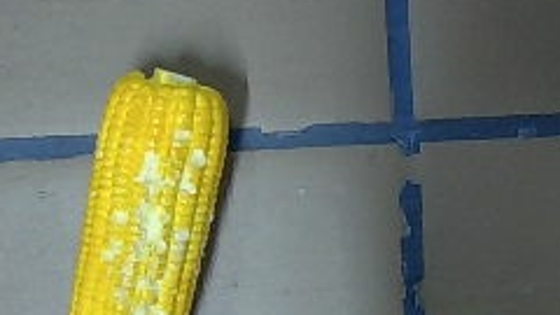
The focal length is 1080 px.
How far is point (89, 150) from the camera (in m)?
0.468
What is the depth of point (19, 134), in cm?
46.8
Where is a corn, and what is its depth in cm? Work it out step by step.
Pixel: (159, 143)
Edge pixels: (74, 276), (192, 295)
Size in pixels = √((192 − 74)² + (295 − 276)²) = 120 px
Physical size ≈ 4.8 cm
Depth = focal length × physical size ÷ size in pixels = 1080 × 4.8 ÷ 120 = 43.2 cm
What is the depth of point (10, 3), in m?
0.462
